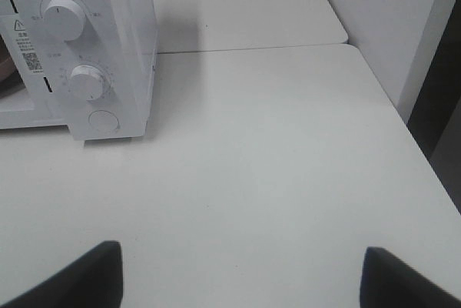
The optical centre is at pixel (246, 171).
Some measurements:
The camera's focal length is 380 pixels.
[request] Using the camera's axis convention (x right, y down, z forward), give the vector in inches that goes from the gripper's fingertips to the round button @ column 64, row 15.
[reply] [-6.9, -7.1, 10.0]
